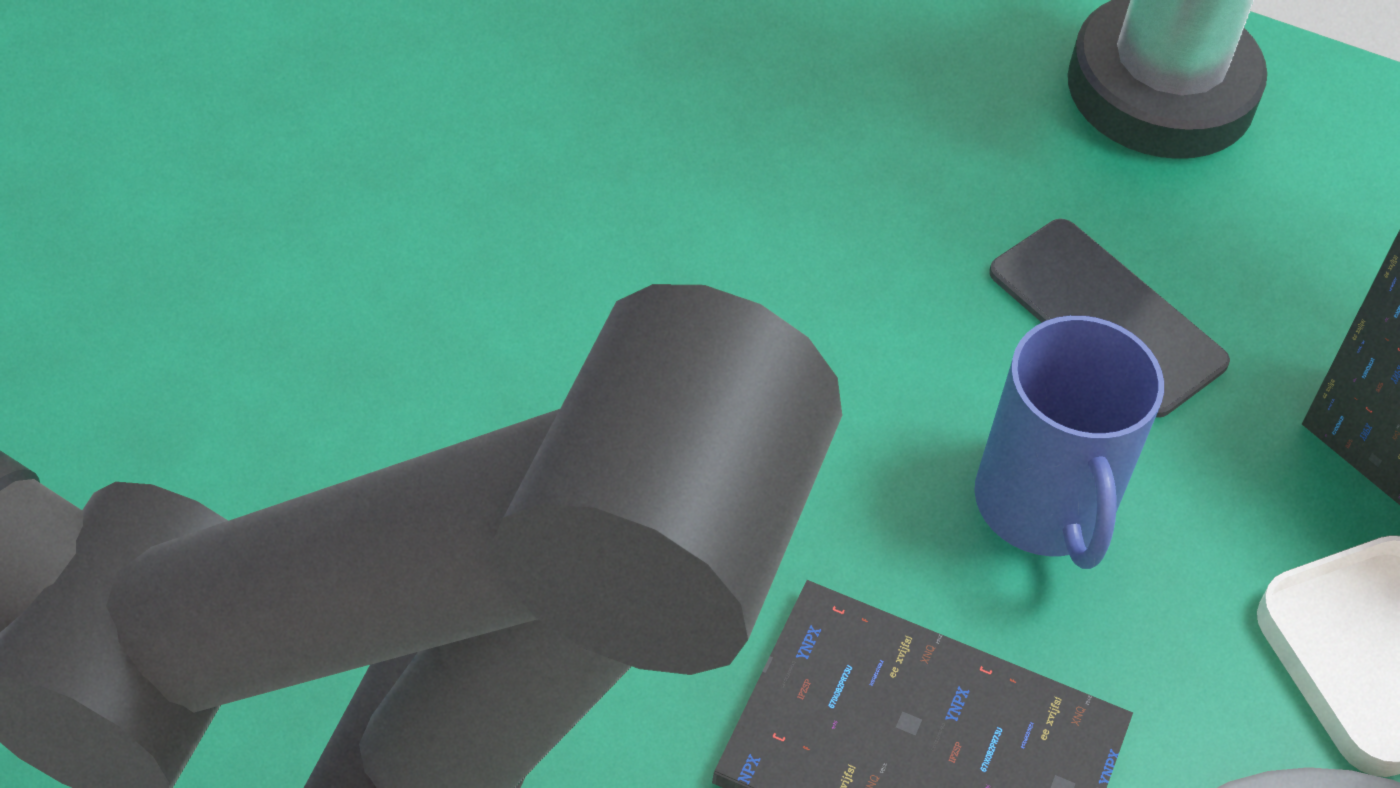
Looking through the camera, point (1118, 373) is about 1.2 m away.
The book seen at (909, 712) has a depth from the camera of 1.1 m.
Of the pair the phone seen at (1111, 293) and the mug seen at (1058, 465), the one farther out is the phone.
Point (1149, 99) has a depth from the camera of 1.4 m.
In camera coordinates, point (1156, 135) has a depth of 1.4 m.
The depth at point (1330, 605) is 1.2 m.
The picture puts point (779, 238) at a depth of 1.3 m.
